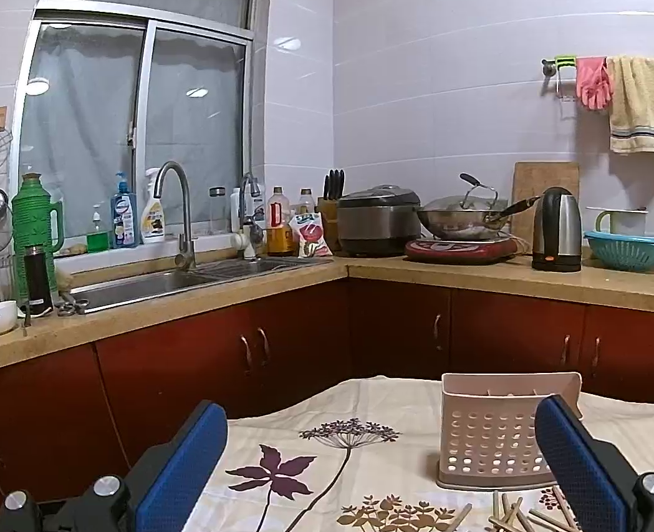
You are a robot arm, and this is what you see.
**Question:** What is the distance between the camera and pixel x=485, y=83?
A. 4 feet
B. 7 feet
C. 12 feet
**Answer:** A

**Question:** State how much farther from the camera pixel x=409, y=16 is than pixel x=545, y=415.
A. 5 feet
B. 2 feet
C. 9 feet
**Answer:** A

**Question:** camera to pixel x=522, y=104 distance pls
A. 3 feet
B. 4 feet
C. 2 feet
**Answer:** B

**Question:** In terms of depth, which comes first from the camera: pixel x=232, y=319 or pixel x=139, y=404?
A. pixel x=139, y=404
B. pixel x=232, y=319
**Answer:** A

